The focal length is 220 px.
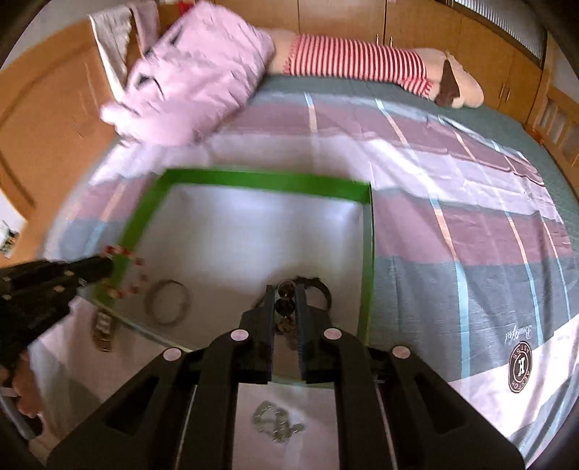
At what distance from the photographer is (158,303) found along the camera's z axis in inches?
9.33

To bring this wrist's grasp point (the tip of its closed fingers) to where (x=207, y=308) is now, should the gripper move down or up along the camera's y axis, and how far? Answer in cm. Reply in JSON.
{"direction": "down", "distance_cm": 4.8}

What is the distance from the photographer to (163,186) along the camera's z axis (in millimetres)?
277

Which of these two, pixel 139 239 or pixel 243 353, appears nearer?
pixel 243 353

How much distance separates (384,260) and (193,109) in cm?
47.1

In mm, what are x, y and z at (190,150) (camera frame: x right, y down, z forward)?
(-205, -182, 421)

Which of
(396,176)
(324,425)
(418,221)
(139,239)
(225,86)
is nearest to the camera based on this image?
(324,425)

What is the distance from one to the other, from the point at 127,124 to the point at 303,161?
418 mm

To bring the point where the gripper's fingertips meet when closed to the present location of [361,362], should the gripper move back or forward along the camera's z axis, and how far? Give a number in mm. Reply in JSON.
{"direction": "back", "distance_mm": 71}

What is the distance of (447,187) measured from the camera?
0.322 meters

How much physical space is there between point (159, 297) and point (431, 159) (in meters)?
0.528

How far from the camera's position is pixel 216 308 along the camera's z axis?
9.29 inches

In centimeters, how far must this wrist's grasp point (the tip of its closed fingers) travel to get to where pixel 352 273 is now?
14.2

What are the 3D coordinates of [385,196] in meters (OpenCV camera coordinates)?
(0.152, -0.061, 0.315)

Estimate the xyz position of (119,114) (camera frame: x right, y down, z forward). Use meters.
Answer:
(-0.391, -0.286, 0.355)

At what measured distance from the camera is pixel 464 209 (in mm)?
292

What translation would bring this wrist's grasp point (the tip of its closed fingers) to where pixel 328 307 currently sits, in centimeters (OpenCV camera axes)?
(4.4, 4.0, 9.6)

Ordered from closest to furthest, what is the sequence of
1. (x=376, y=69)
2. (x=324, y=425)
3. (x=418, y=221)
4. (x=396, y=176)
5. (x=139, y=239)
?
(x=324, y=425) → (x=139, y=239) → (x=418, y=221) → (x=396, y=176) → (x=376, y=69)

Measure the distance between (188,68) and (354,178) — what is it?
45.4 cm

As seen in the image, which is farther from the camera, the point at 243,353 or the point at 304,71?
the point at 304,71

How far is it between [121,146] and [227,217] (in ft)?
1.694

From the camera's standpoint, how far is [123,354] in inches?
7.83

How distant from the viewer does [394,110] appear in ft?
1.578

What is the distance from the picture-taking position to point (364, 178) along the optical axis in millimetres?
338

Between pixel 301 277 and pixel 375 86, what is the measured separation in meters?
0.728

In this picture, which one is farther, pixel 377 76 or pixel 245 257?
pixel 377 76

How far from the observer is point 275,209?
300mm
